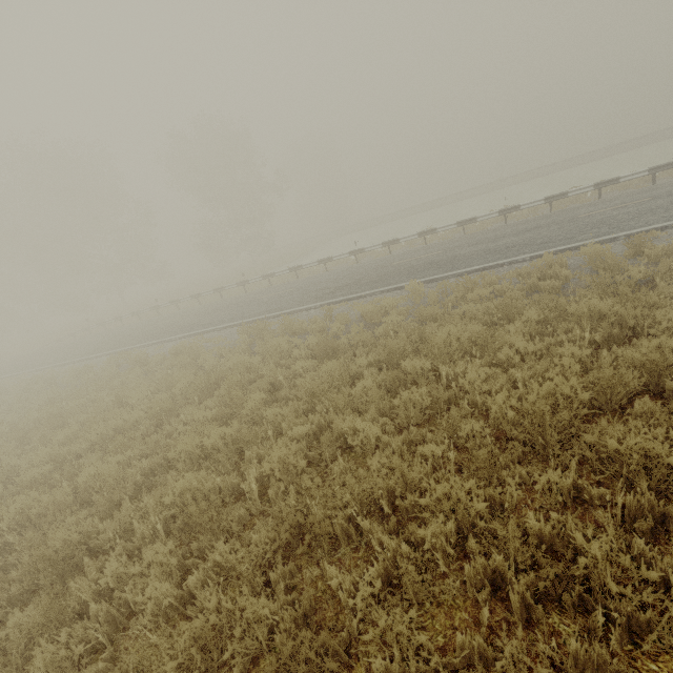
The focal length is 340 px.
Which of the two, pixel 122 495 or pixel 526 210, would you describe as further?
pixel 526 210

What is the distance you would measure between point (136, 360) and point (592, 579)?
14.1 meters

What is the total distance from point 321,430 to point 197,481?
80.9 inches

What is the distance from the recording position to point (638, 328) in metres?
5.24

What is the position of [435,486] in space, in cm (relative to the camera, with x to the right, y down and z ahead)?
(103, 155, 348)

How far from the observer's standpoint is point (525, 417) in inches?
161

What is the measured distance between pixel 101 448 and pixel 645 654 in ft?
29.9

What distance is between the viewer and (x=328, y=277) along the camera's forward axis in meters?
17.7

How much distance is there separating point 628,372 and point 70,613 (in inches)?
272

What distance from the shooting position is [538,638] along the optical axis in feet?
8.52

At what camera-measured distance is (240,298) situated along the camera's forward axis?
20422mm

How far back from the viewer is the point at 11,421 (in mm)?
11133

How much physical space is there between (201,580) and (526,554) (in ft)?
11.1

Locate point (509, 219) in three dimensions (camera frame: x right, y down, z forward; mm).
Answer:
(9582, -6495, 18641)

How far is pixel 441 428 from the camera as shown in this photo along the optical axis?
16.0 ft

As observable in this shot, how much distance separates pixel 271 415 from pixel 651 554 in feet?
16.5

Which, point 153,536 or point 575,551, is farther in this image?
point 153,536

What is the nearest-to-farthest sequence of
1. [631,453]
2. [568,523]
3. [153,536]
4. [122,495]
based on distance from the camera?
[568,523] → [631,453] → [153,536] → [122,495]

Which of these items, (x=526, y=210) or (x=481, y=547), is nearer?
(x=481, y=547)

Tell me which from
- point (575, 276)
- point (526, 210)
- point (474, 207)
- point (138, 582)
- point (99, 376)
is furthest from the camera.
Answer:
point (474, 207)

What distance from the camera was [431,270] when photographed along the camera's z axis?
12531 mm
